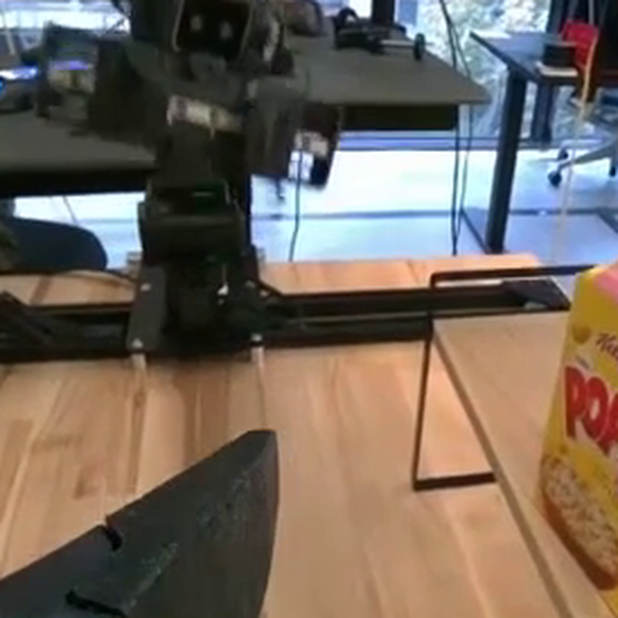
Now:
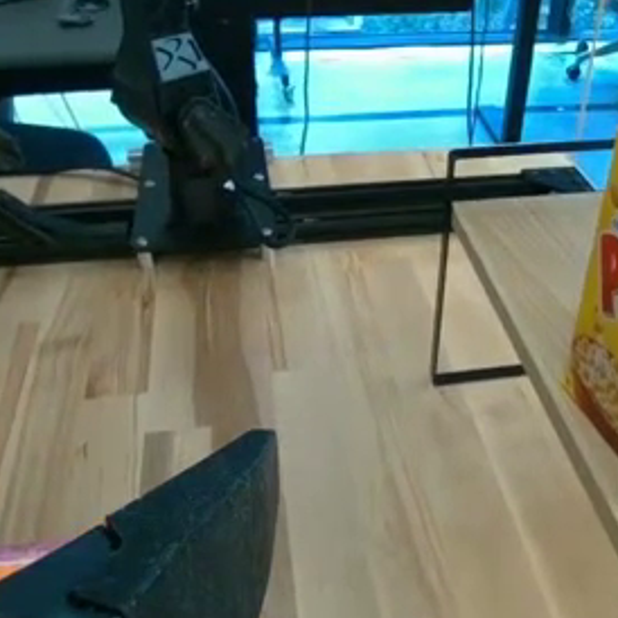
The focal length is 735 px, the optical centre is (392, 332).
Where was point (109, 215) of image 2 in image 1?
[106, 317]
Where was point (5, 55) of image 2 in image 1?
[15, 160]
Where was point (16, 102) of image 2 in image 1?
[18, 198]
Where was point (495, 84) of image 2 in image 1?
[479, 188]
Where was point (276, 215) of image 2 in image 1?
[265, 321]
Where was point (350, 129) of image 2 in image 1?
[340, 228]
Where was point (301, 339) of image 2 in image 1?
[286, 442]
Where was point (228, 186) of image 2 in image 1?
[222, 292]
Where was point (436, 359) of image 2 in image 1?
[417, 465]
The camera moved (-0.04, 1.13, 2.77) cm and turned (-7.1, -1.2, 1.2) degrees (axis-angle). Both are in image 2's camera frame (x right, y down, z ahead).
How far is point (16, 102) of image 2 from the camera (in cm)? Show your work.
In image 1: (18, 198)
Lens distortion: small
With the camera's turn undone = (18, 198) rotated by (7.1, 1.2, -1.2) degrees = (23, 111)
Disparity in y = 111 - 102 = 9 px, too small to triangulate
Depth by eye ≈ 91.3 cm
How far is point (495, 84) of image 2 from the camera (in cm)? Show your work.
In image 1: (479, 188)
Lens distortion: small
With the camera's turn undone = (479, 188) rotated by (7.1, 1.2, -1.2) degrees = (494, 88)
Disparity in y = 88 - 84 = 4 px, too small to triangulate
Depth by eye ≈ 306.6 cm
